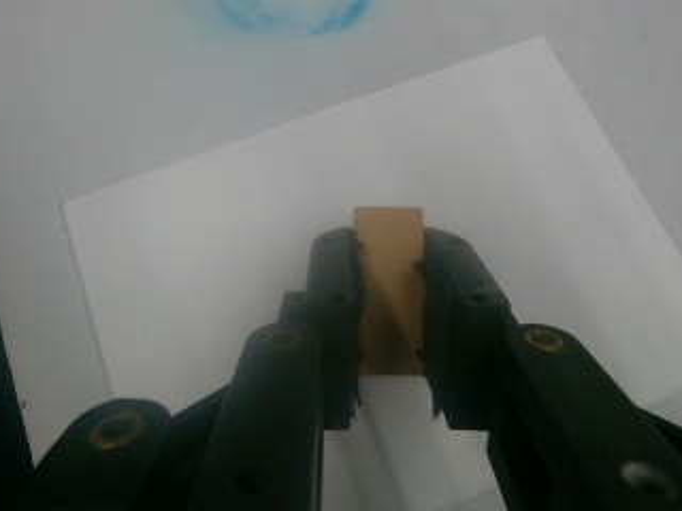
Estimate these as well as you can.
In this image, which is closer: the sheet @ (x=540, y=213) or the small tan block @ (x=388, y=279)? small tan block
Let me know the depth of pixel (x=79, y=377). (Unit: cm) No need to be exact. 11
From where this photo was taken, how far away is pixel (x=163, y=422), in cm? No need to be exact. 6
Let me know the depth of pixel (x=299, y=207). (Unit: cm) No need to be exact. 12
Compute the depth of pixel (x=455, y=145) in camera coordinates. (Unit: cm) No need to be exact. 13
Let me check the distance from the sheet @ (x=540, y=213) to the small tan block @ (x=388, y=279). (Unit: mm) 55
